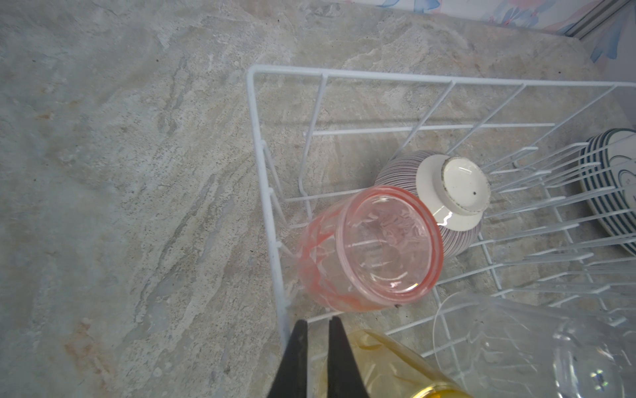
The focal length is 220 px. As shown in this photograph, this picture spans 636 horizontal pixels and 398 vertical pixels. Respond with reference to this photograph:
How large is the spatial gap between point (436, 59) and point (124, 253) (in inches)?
18.99

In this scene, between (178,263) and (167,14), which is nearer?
(178,263)

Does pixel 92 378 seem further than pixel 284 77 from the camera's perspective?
No

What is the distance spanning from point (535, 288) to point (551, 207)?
5.21 inches

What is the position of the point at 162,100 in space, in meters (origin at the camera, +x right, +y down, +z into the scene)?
(-0.160, -0.103, 0.237)

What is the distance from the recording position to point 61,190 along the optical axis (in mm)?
191

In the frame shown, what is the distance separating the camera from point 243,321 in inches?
7.66

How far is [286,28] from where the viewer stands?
0.310 m

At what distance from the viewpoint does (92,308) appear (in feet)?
0.567

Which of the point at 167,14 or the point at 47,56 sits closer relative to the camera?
the point at 47,56

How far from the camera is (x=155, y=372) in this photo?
0.560ft

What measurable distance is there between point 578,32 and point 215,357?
0.951 meters

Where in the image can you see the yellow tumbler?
[388,372]

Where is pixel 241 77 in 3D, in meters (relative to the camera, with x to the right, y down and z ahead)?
(-0.086, -0.142, 0.268)

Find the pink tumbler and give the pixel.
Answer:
(368, 248)

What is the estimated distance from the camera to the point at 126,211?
198 mm

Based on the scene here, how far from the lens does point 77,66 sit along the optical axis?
0.743 ft

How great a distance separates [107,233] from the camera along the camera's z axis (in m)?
0.190

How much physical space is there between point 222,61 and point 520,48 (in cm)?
56.4
